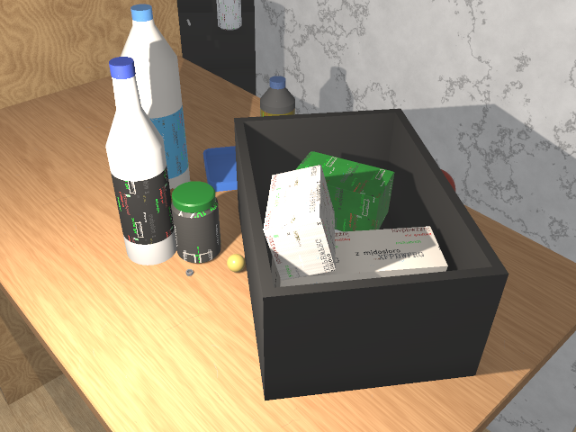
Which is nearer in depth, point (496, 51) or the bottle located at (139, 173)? bottle located at (139, 173)
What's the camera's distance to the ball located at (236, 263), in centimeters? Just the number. 84.4
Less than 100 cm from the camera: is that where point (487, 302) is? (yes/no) Yes.
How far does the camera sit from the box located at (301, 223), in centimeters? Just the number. 63.1
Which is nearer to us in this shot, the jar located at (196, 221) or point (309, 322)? point (309, 322)
